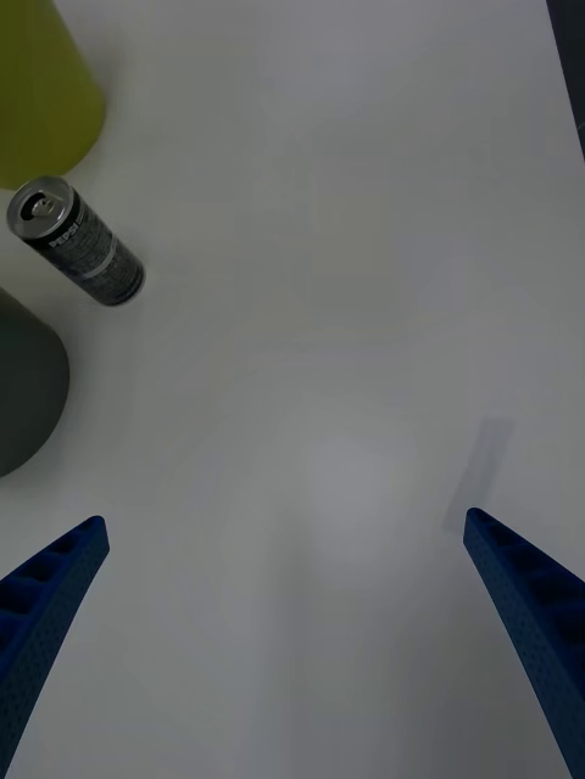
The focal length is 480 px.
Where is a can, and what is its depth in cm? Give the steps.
Location: (76, 240)
Edge pixels: (53, 265), (100, 219)
Apparent size = √((100 - 53)² + (265 - 219)²) = 66 px
Physical size ≈ 4.9 cm
Distance = focal length · physical size / apparent size = 480 · 4.9 / 66 = 35.6 cm
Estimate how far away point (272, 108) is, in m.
0.445
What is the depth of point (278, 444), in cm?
35.1
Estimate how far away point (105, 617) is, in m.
0.344
